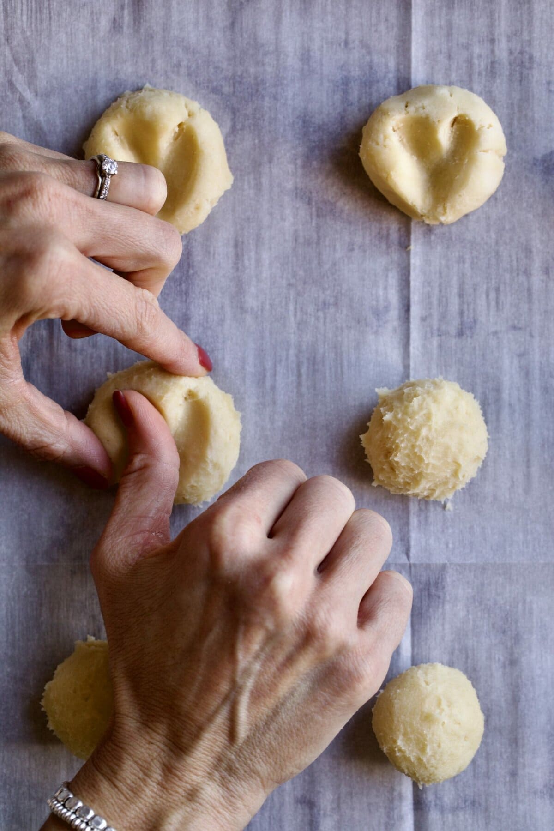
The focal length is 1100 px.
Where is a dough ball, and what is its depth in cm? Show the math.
Pixel: (184, 420)
Edges: (103, 384), (236, 460)
Size in the image = sqrt((236 - 103)**2 + (460 - 384)**2) = 153 px
Physical size ~ 5.3 cm
Depth = focal length * physical size / size in the image = 1100 * 5.3 / 153 = 38.1 cm
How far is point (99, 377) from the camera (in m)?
0.394
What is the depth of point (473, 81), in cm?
40.0
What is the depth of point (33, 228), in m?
0.304
